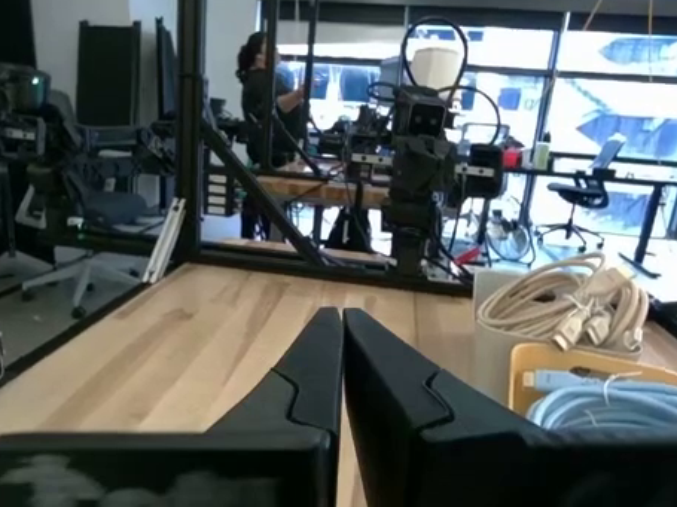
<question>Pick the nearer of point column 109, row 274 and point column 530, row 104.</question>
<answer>point column 109, row 274</answer>
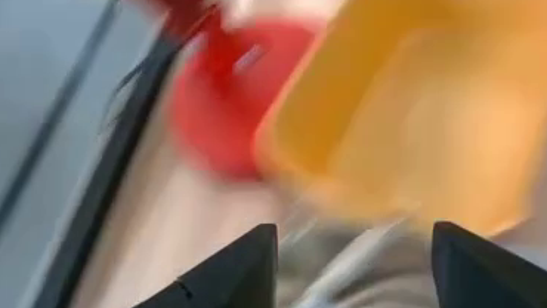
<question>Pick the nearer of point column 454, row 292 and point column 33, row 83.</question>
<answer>point column 454, row 292</answer>
